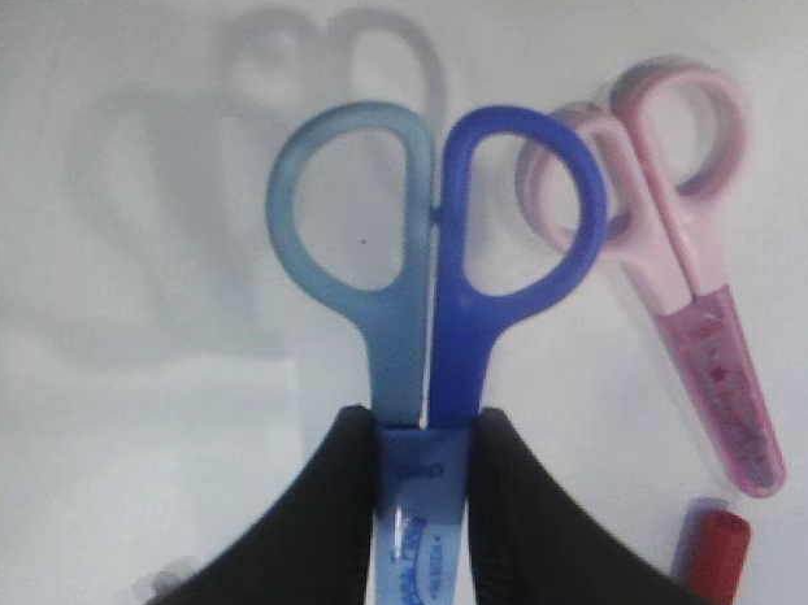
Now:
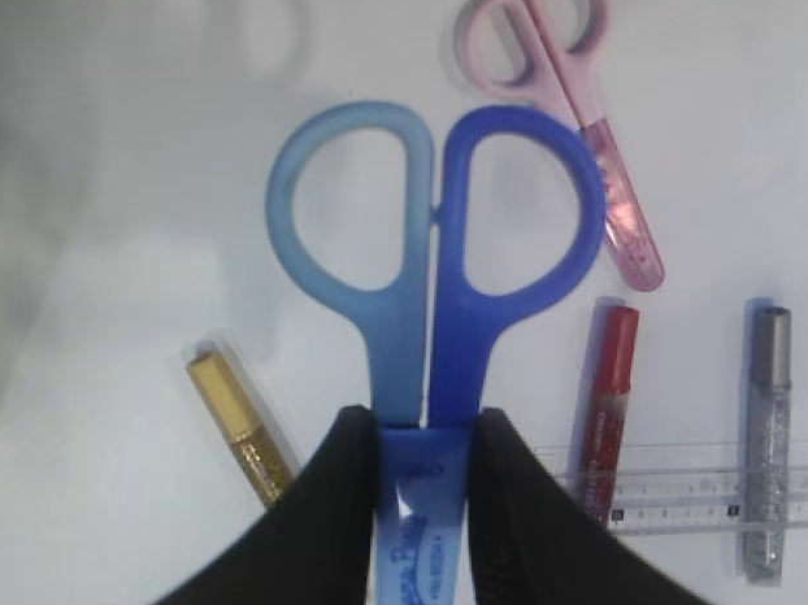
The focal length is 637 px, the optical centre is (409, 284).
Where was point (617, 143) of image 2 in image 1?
[738, 310]
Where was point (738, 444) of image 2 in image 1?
out of view
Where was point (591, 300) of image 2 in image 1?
[684, 500]
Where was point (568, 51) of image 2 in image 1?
[680, 190]
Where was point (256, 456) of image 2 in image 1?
out of view
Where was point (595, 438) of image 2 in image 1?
out of view
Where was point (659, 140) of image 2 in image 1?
[795, 306]
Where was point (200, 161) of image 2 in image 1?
[147, 346]
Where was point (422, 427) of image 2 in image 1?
moved
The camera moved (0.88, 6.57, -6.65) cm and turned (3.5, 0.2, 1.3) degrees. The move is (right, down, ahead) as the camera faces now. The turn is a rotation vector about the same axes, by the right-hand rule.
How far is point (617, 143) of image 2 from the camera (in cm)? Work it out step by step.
Match in image 1: (738, 310)
Lens distortion: small
Without the rotation = (738, 310) rotated by (-3.5, -0.2, -1.3) degrees = (737, 342)
Disparity in y = 342 - 143 = 199 px
Pixels from centre = 342 - 284 = 58 px
Depth = (focal length × move down - pixels from centre × move ahead) / disparity = (637 × 6.57 - 58 × (-6.65)) / 199 = (4185.09 - (-385.7)) / 199 = 4570.79 / 199 = 23.0 cm
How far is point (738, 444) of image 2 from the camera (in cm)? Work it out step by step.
Match in image 1: out of view, so can't triangulate
Depth by eye ≈ 27.0 cm
